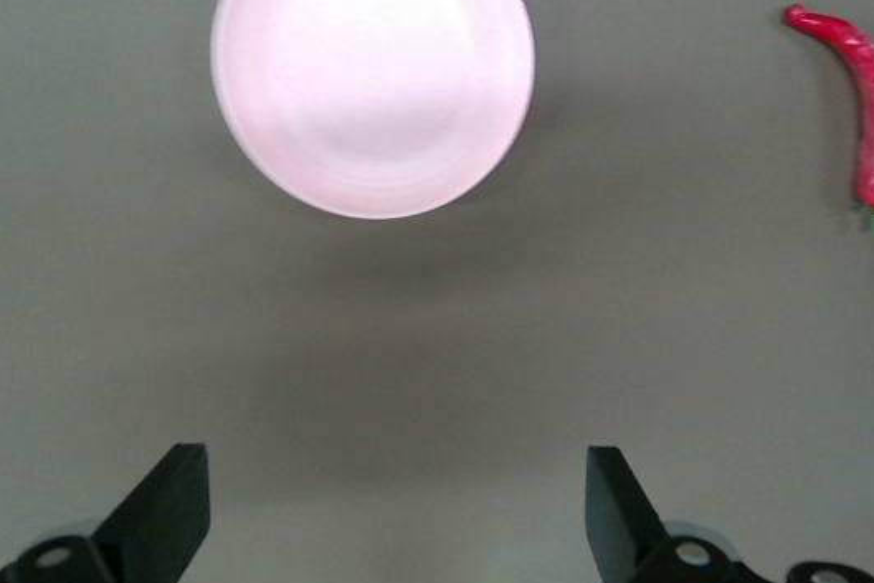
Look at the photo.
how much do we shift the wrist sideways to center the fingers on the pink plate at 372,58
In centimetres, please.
Left: 3.3cm

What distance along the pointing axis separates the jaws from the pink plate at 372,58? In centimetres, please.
26.1cm

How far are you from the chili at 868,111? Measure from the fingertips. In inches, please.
16.7in

